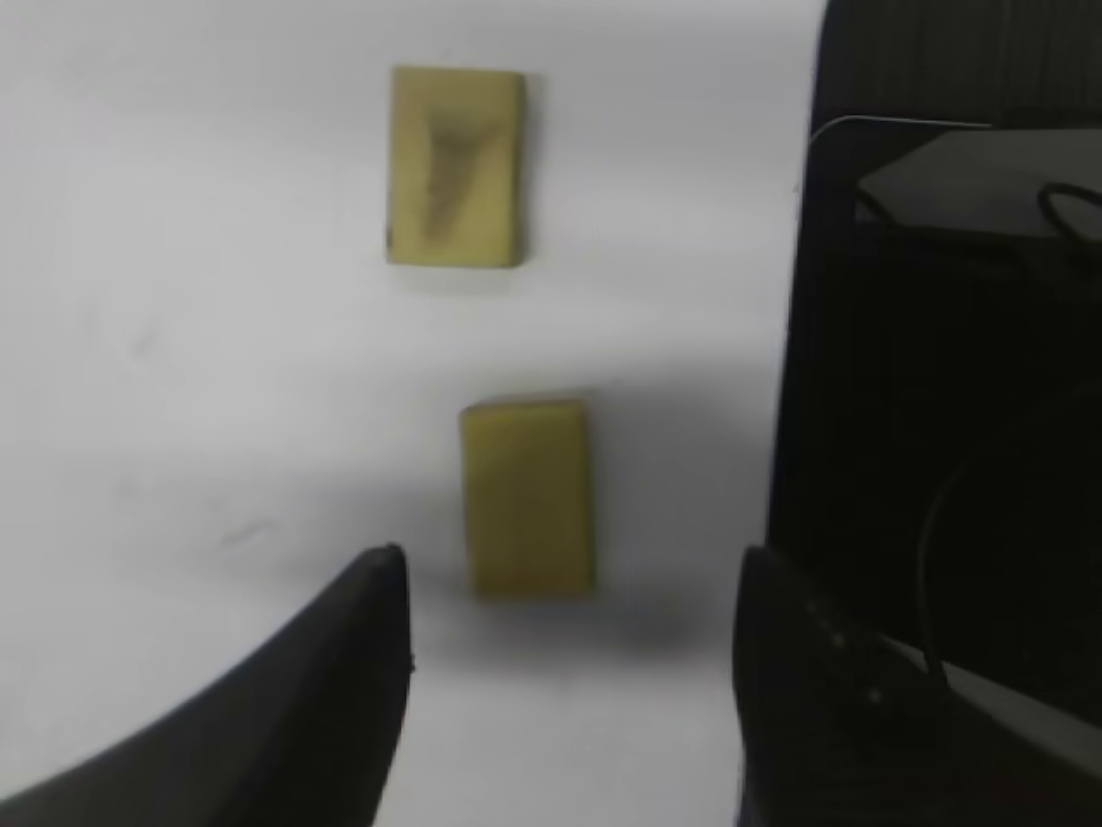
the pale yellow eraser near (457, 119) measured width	2.2 cm.
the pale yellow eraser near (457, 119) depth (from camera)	14.2 cm.
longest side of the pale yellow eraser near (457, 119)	3.2 cm.
